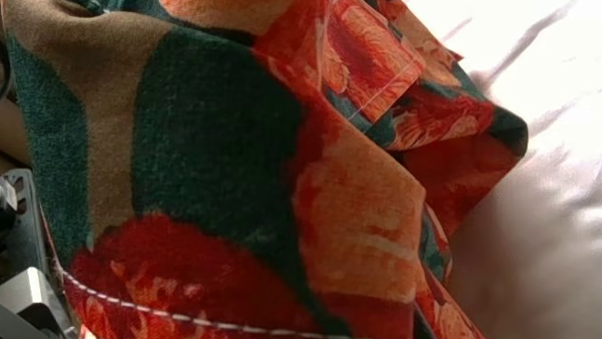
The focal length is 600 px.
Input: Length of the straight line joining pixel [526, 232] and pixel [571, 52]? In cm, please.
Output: About 13.2 centimetres.
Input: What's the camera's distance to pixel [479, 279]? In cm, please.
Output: Depth: 38.6 centimetres.
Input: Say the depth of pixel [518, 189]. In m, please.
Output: 0.395 metres from the camera.
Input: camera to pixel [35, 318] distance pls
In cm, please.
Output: Looks like 62.0 centimetres.
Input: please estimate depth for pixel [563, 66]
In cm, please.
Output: About 42.4 centimetres.
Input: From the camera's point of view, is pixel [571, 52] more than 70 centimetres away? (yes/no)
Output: no
